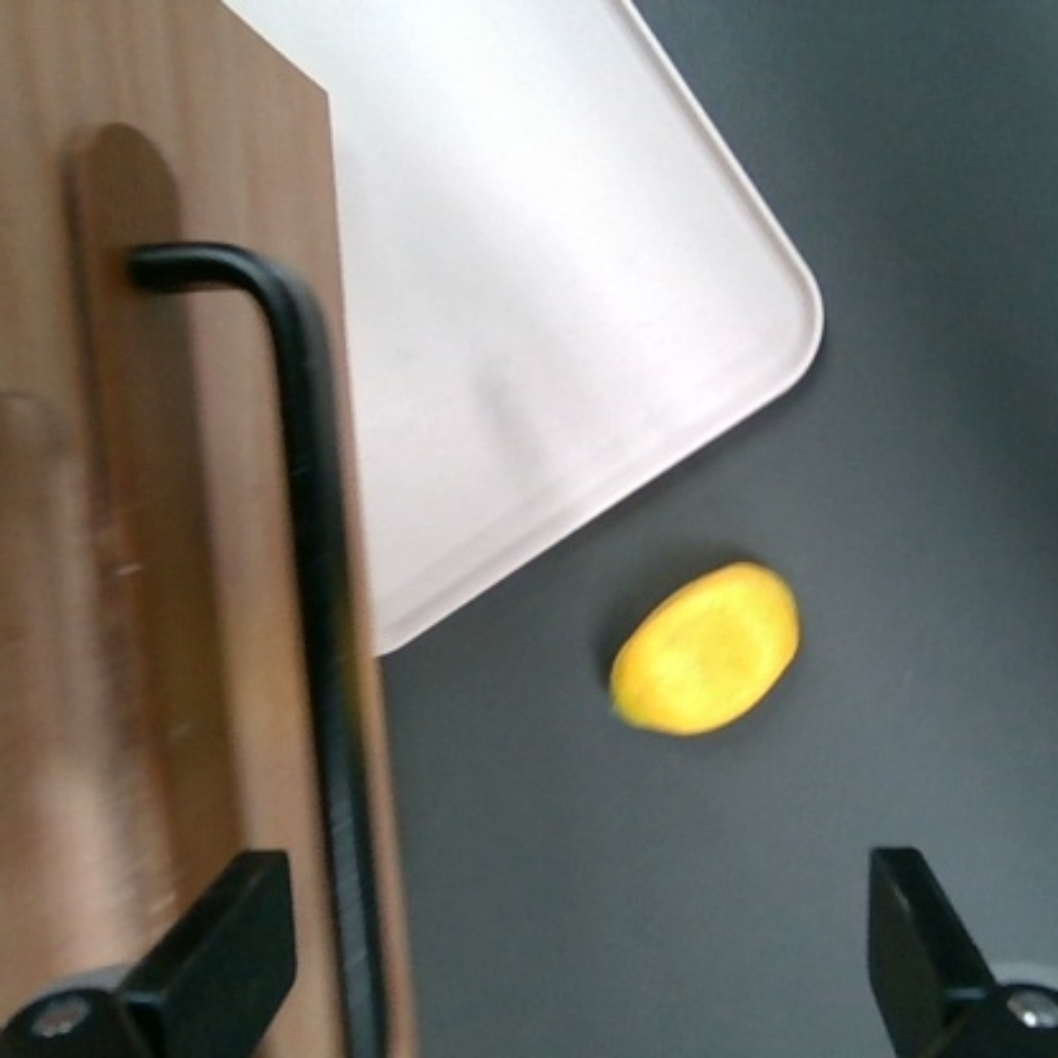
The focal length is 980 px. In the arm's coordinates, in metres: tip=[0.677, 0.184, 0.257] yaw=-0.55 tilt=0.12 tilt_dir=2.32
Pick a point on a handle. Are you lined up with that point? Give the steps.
Handle: at (176, 268)
Where the gripper would land: (684, 604)
Gap right in the picture ≈ -0.078 m
Gap up in the picture ≈ 0.102 m
Picture right, in the arm's axes = (cos(yaw), sin(yaw)) = (cos(-0.55), sin(-0.55)) = (0.853, -0.523)
Picture up, in the arm's axes = (-sin(yaw), cos(yaw)) = (0.523, 0.853)
Move = gap right × picture right + gap up × picture up = -0.078 × (0.853, -0.523) + 0.102 × (0.523, 0.853) = (-0.013, 0.128) m
New position = tip + move = (0.677, 0.184) + (-0.013, 0.128) = (0.664, 0.312) m
Length of the move = √((-0.013)² + 0.128²) = 0.129 m
Lined up (within 0.02 m)? 0.129 ≥ 0.02, so no
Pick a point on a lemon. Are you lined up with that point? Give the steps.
Lemon: at (718, 642)
Where the gripper would land: (684, 604)
Gap right in the picture ≈ 0.013 m
Gap up in the picture ≈ -0.014 m
Picture right, in the arm's axes = (cos(yaw), sin(yaw)) = (cos(-0.55), sin(-0.55)) = (0.853, -0.523)
Picture up, in the arm's axes = (-sin(yaw), cos(yaw)) = (0.523, 0.853)
Move = gap right × picture right + gap up × picture up = 0.013 × (0.853, -0.523) + (-0.014) × (0.523, 0.853) = (0.004, -0.019) m
New position = tip + move = (0.677, 0.184) + (0.004, -0.019) = (0.681, 0.165) m
Length of the move = √(0.004² + (-0.019)²) = 0.019 m
Lined up (within 0.02 m)? 0.019 < 0.02, so yes
